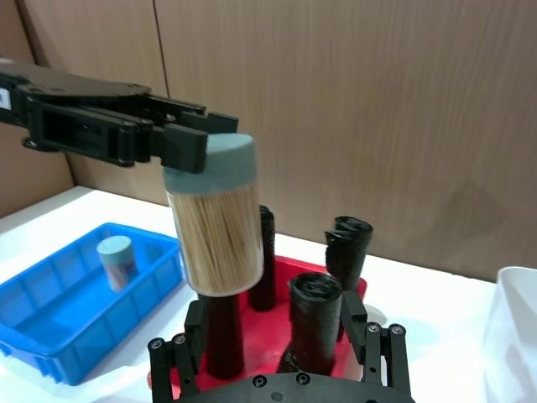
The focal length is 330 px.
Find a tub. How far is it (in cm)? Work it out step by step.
Pixel: (214, 222)
Edge pixels: (173, 219), (259, 212)
Size in pixels = sqrt((259 - 173)^2 + (219 - 212)^2) = 86 px
Physical size ≈ 4.6 cm
Distance from the camera = focal length * physical size / size in pixels = 330 * 4.6 / 86 = 17.7 cm
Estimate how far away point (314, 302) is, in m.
0.285
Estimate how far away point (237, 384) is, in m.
0.108
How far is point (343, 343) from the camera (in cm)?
35.6
